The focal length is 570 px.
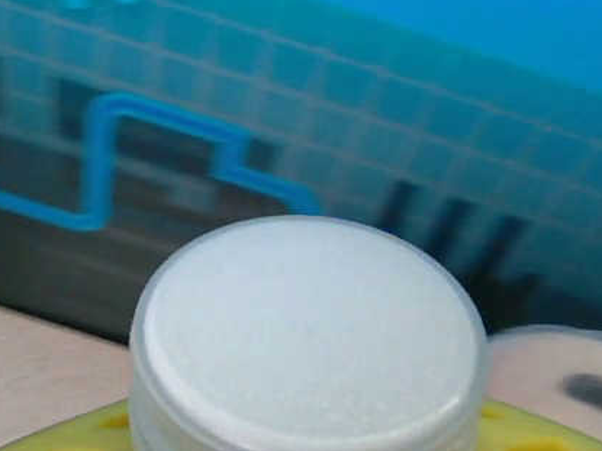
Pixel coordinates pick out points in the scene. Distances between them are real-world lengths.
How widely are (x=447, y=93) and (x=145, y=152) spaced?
9.00 inches

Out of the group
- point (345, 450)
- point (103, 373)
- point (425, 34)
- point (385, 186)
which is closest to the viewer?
point (345, 450)

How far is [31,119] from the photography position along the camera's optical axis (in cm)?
43.4

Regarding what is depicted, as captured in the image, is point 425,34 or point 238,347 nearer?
point 238,347

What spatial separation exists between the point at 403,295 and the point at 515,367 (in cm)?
31.7

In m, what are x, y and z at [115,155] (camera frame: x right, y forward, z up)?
(-0.147, 0.445, 0.055)

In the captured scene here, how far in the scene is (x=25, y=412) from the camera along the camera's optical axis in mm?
516

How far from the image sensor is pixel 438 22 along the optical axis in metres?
0.343

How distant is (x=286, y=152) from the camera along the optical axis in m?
0.420

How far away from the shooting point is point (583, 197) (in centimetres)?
40.5

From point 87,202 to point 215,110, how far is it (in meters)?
0.155

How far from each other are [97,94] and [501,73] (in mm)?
281

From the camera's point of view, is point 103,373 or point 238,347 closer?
point 238,347

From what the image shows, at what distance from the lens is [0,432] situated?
498 mm

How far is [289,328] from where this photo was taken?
6.1 cm

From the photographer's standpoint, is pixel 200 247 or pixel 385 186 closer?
pixel 200 247

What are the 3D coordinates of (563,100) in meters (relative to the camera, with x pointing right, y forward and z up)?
(0.167, 0.362, 0.080)

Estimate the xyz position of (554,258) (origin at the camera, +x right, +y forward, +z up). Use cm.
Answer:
(19.6, 44.3, -2.6)

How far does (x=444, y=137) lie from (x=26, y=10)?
30.0 cm

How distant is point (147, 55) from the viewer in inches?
15.20

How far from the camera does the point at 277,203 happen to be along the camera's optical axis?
0.452 metres

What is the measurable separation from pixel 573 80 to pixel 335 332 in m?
0.351

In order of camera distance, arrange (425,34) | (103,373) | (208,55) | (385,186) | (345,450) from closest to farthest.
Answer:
(345,450) → (425,34) → (208,55) → (385,186) → (103,373)
